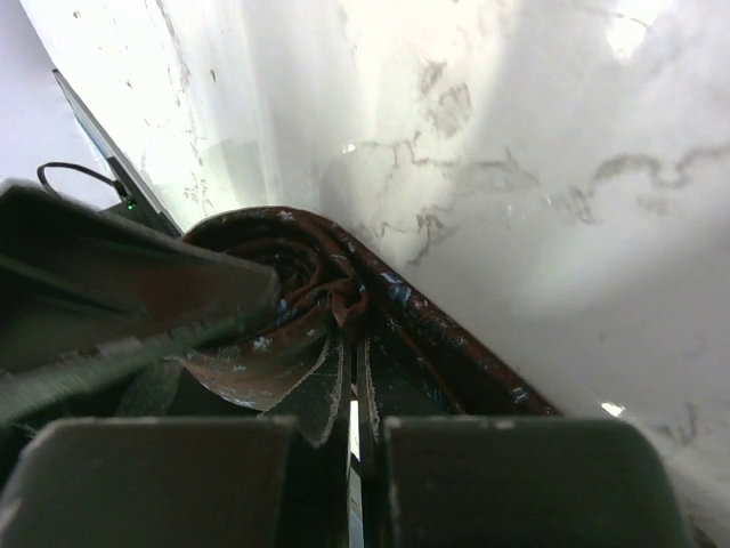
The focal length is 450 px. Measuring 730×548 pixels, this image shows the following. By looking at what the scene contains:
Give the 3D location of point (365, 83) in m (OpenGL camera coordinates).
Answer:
(0.001, 0.042, -0.097)

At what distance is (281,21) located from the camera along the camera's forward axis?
0.111 metres

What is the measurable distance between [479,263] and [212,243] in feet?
0.316

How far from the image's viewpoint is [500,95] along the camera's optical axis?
0.235 feet

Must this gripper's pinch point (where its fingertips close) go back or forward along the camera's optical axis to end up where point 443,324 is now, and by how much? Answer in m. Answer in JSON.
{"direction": "back", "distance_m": 0.032}

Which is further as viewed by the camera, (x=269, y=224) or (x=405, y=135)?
(x=269, y=224)

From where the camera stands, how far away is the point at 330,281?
14.4cm

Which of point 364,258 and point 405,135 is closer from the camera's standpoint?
point 405,135

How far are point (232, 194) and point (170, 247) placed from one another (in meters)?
0.101

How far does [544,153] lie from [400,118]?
1.34 inches

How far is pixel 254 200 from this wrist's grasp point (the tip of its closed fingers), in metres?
0.088

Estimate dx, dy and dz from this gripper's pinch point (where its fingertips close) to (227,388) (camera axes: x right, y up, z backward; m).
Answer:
(-0.044, -0.018, -0.001)

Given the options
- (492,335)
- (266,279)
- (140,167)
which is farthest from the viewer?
(140,167)

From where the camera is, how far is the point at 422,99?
0.086 meters

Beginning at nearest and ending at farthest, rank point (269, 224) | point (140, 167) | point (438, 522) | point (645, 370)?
point (438, 522), point (645, 370), point (269, 224), point (140, 167)

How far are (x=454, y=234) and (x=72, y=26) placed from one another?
389 millimetres

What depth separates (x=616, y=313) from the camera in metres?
0.075

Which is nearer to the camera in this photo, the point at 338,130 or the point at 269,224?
the point at 338,130

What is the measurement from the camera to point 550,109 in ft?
0.216

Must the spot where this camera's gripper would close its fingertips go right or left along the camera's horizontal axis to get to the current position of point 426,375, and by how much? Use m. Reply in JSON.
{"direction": "right", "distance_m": 0.020}

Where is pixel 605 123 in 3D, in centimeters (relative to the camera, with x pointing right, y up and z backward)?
(3.3, 2.1, -6.1)

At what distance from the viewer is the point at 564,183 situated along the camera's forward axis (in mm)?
71

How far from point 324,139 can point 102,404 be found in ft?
0.464

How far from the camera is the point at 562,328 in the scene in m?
0.087

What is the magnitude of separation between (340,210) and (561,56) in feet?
0.277

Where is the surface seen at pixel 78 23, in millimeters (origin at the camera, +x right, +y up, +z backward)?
(-206, 182, -319)

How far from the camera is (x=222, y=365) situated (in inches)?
5.26
